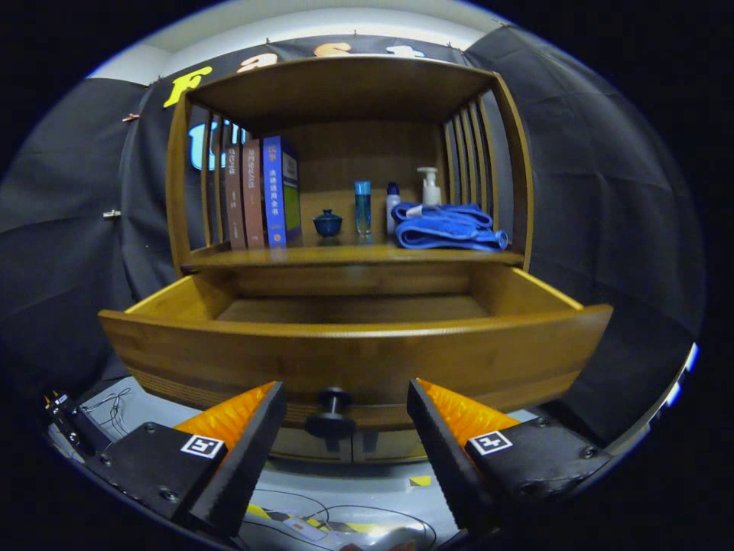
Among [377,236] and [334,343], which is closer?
[334,343]

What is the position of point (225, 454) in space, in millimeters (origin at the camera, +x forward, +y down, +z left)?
(56, 74, 49)

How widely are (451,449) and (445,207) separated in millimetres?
425

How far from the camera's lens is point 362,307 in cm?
41.5

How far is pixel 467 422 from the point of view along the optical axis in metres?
0.086

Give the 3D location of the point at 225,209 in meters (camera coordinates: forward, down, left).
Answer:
(0.476, -0.173, 0.309)

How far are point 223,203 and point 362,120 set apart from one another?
452 millimetres

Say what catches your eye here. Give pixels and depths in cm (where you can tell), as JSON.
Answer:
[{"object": "countertop", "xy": [349, 255], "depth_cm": 35.8}, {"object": "folded blue cloth", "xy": [449, 228], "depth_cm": 37.3}, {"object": "small dark blue lidded cup", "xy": [327, 223], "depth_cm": 57.0}, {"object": "small white bottle", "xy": [391, 203]}, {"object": "pump bottle", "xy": [430, 186], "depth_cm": 56.2}, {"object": "wooden drawer", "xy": [353, 352], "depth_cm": 16.4}]

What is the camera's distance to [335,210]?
0.663 meters

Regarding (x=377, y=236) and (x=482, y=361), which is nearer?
(x=482, y=361)

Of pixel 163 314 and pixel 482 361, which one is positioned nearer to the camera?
pixel 482 361

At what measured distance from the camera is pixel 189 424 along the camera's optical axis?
7.0 centimetres

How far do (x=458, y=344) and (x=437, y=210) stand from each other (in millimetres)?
307

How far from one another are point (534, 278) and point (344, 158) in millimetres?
571

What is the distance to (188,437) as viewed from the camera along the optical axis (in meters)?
0.054

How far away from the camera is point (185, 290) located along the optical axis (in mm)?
297

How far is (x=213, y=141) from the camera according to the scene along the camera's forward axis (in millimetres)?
418

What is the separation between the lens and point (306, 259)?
0.334m
